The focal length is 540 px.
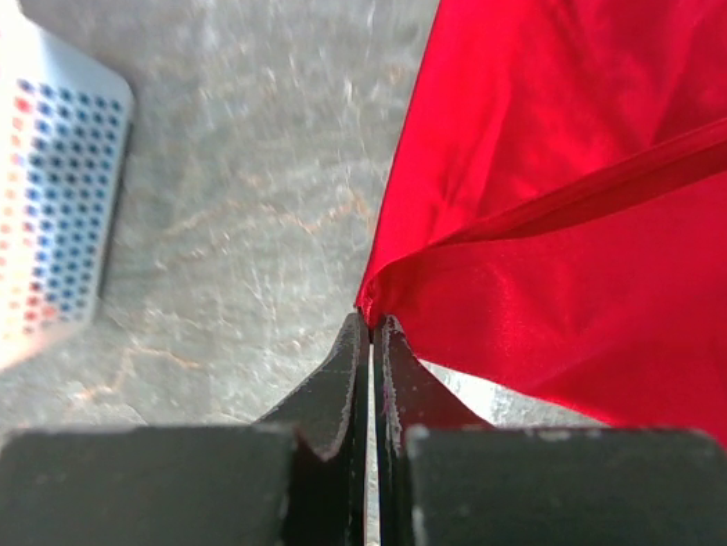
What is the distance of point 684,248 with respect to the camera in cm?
21.5

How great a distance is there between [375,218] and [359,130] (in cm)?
4.9

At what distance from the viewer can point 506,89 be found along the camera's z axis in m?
0.247

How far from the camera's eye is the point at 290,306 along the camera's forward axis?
1.077 ft

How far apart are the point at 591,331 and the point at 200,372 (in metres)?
0.255

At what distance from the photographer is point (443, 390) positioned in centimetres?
9.4

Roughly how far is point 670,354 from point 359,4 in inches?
9.19

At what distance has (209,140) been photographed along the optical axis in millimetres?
356

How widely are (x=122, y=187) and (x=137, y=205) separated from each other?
0.074 ft

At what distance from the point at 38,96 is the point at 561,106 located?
0.289 meters

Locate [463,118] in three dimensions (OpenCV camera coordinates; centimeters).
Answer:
(4.8, -7.5, 25.8)

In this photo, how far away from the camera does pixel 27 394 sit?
49.1cm

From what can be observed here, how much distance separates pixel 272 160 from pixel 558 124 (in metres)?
0.170

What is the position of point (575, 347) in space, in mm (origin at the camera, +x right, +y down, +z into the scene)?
(94, 33, 237)

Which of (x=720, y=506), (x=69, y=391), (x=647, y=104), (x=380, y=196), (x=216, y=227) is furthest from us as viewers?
(x=69, y=391)

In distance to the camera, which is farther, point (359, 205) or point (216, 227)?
point (216, 227)

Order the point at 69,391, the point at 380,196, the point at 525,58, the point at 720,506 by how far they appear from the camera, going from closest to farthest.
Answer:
1. the point at 720,506
2. the point at 525,58
3. the point at 380,196
4. the point at 69,391

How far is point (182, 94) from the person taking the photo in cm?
36.8

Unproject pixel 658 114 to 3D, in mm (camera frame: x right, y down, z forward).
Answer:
(122, -66, 217)

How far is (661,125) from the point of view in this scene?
0.217 metres

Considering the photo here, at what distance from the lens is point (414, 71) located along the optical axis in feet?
0.906

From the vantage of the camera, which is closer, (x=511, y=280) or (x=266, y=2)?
(x=511, y=280)
